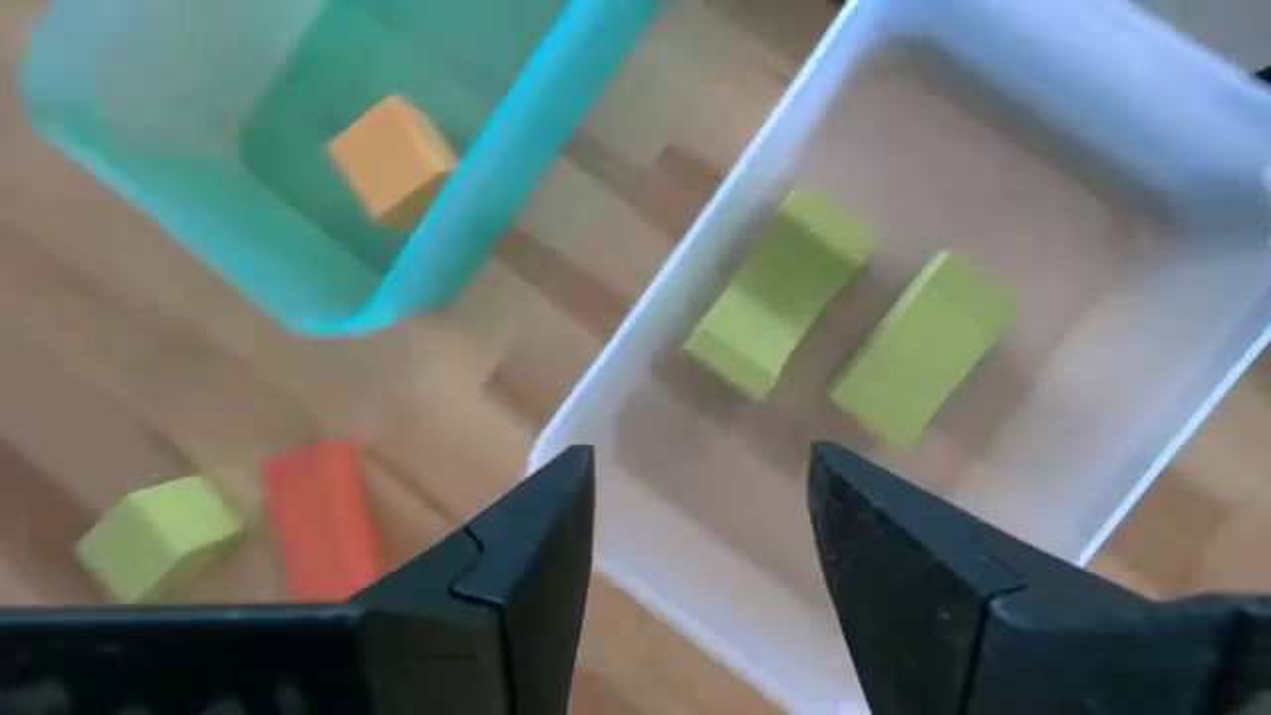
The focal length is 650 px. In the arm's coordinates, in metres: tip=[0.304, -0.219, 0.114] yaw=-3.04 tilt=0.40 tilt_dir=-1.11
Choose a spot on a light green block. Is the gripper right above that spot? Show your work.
Light green block: pixel (169, 527)
Where the gripper would land: (729, 416)
Gap right in the image ≈ -0.195 m
Gap up in the image ≈ -0.039 m
Image right, in the arm's axes = (cos(yaw), sin(yaw)) = (cos(-3.04), sin(-3.04)) = (-0.995, -0.101)
Image up, in the arm's axes = (-sin(yaw), cos(yaw)) = (0.101, -0.995)
Move = gap right × image right + gap up × image up = -0.195 × (-0.995, -0.101) + (-0.039) × (0.101, -0.995) = (0.190, 0.058) m
Target = tip + move = (0.304, -0.219) + (0.190, 0.058) = (0.494, -0.161) m
Length of the move = √(0.190² + 0.058²) = 0.199 m
Lined up (within 0.02 m)? 0.199 ≥ 0.02, so no
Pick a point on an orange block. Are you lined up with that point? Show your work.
Orange block: pixel (314, 489)
Where the gripper would land: (729, 416)
Gap right in the image ≈ -0.148 m
Gap up in the image ≈ -0.027 m
Image right, in the arm's axes = (cos(yaw), sin(yaw)) = (cos(-3.04), sin(-3.04)) = (-0.995, -0.101)
Image up, in the arm's axes = (-sin(yaw), cos(yaw)) = (0.101, -0.995)
Move = gap right × image right + gap up × image up = -0.148 × (-0.995, -0.101) + (-0.027) × (0.101, -0.995) = (0.145, 0.042) m
Target = tip + move = (0.304, -0.219) + (0.145, 0.042) = (0.449, -0.177) m
Length of the move = √(0.145² + 0.042²) = 0.151 m
Lined up (within 0.02 m)? 0.151 ≥ 0.02, so no
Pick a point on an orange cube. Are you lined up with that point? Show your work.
Orange cube: pixel (394, 159)
Where the gripper would land: (729, 416)
Gap right in the image ≈ -0.106 m
Gap up in the image ≈ 0.084 m
Image right, in the arm's axes = (cos(yaw), sin(yaw)) = (cos(-3.04), sin(-3.04)) = (-0.995, -0.101)
Image up, in the arm's axes = (-sin(yaw), cos(yaw)) = (0.101, -0.995)
Move = gap right × image right + gap up × image up = -0.106 × (-0.995, -0.101) + 0.084 × (0.101, -0.995) = (0.114, -0.073) m
Target = tip + move = (0.304, -0.219) + (0.114, -0.073) = (0.418, -0.292) m
Length of the move = √(0.114² + (-0.073)²) = 0.135 m
Lined up (within 0.02 m)? 0.135 ≥ 0.02, so no
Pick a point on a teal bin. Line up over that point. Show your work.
Teal bin: pixel (195, 96)
Where the gripper would land: (729, 416)
Gap right in the image ≈ -0.189 m
Gap up in the image ≈ 0.115 m
Image right, in the arm's axes = (cos(yaw), sin(yaw)) = (cos(-3.04), sin(-3.04)) = (-0.995, -0.101)
Image up, in the arm's axes = (-sin(yaw), cos(yaw)) = (0.101, -0.995)
Move = gap right × image right + gap up × image up = -0.189 × (-0.995, -0.101) + 0.115 × (0.101, -0.995) = (0.200, -0.095) m
Target = tip + move = (0.304, -0.219) + (0.200, -0.095) = (0.504, -0.314) m
Length of the move = √(0.200² + (-0.095)²) = 0.221 m
Lined up to begin with (within 0.02 m)? 0.221 ≥ 0.02, so no
